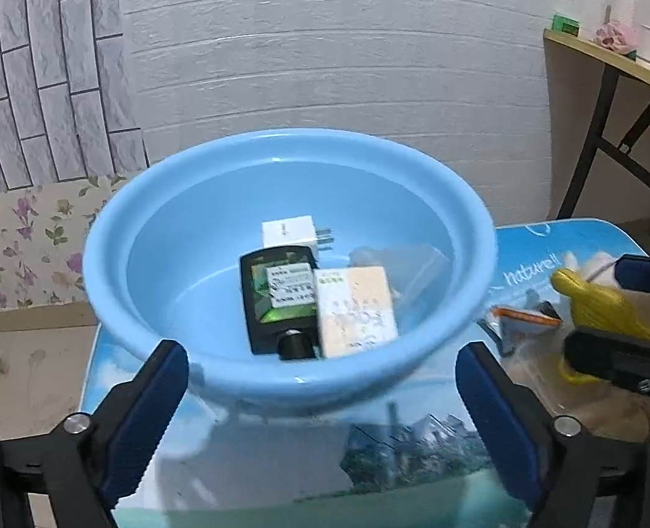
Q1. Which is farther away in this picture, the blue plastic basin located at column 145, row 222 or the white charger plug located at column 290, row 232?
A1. white charger plug

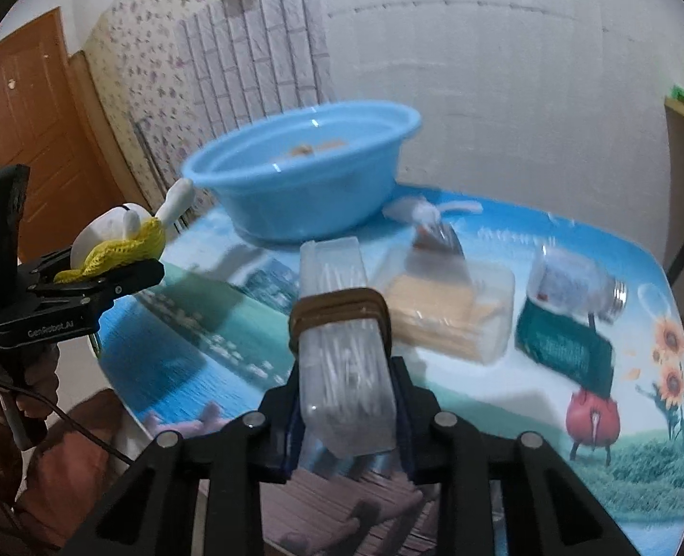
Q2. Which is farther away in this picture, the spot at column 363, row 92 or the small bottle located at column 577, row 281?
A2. spot at column 363, row 92

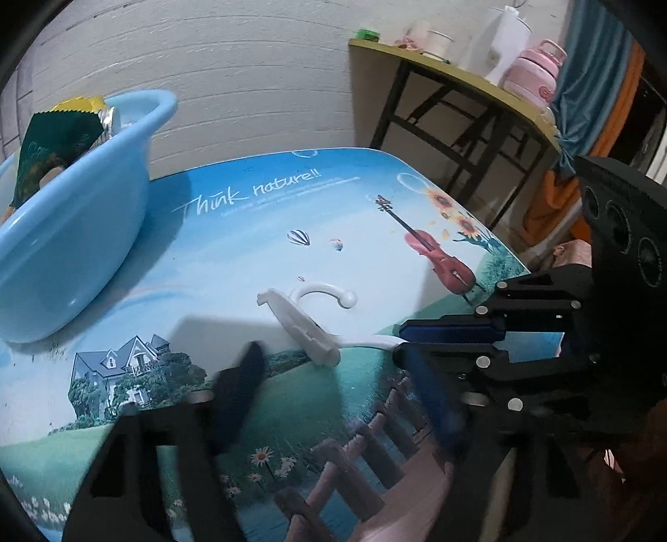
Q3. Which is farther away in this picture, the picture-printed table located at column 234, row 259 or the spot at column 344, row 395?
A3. picture-printed table located at column 234, row 259

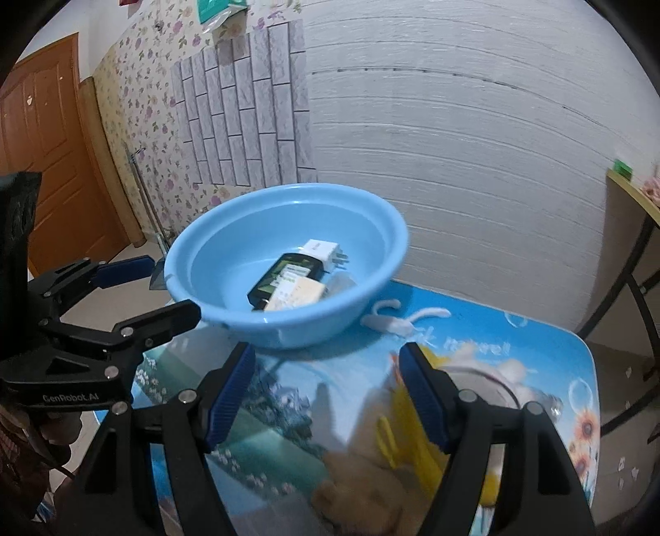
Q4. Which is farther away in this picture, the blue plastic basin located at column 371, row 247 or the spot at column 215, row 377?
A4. blue plastic basin located at column 371, row 247

